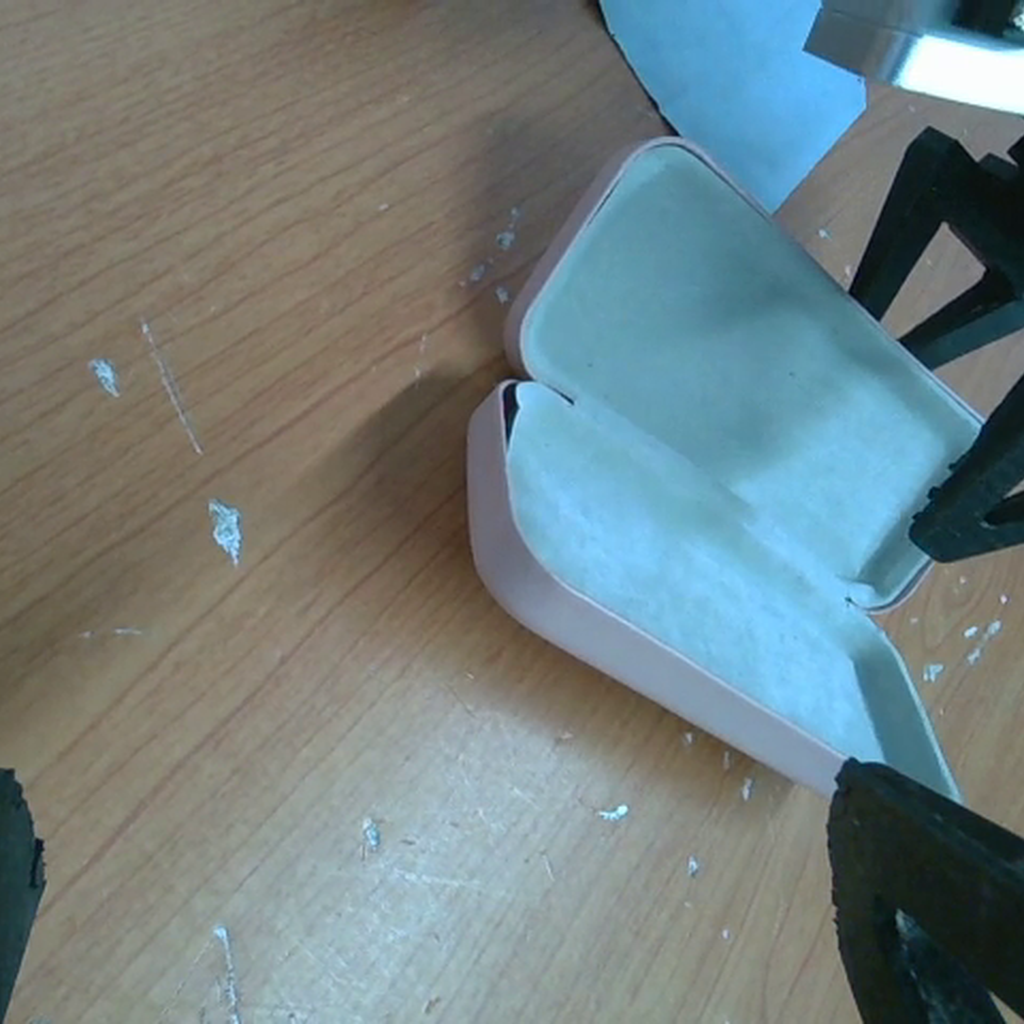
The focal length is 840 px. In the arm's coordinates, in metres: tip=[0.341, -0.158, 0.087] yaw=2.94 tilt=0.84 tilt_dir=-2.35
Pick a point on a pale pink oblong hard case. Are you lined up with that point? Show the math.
Pale pink oblong hard case: at (538, 598)
Going straight down, the gripper lands at: (215, 779)
Error right in the image ~ 0.050 m
Error up in the image ~ 0.034 m
Image right, in the arm's axes = (cos(yaw), sin(yaw)) = (cos(2.94), sin(2.94)) = (-0.980, 0.200)
Image up, in the arm's axes = (-sin(yaw), cos(yaw)) = (-0.200, -0.980)
Move = error right * image right + error up * image up = 0.050 * (-0.980, 0.200) + 0.034 * (-0.200, -0.980) = (-0.056, -0.023) m
Target = tip + move = (0.341, -0.158) + (-0.056, -0.023) = (0.285, -0.181) m
Length of the move = sqrt((-0.056)**2 + (-0.023)**2) = 0.061 m
Lined up (within 0.02 m)? 0.061 >= 0.02, so no
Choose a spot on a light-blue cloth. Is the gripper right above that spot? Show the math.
Light-blue cloth: at (724, 65)
Going straight down, the gripper lands at: (215, 779)
Error right in the image ~ 0.172 m
Error up in the image ~ 0.239 m
Image right, in the arm's axes = (cos(yaw), sin(yaw)) = (cos(2.94), sin(2.94)) = (-0.980, 0.200)
Image up, in the arm's axes = (-sin(yaw), cos(yaw)) = (-0.200, -0.980)
Move = error right * image right + error up * image up = 0.172 * (-0.980, 0.200) + 0.239 * (-0.200, -0.980) = (-0.216, -0.200) m
Target = tip + move = (0.341, -0.158) + (-0.216, -0.200) = (0.125, -0.358) m
Length of the move = sqrt((-0.216)**2 + (-0.200)**2) = 0.294 m
Lined up (within 0.02 m)? 0.294 >= 0.02, so no
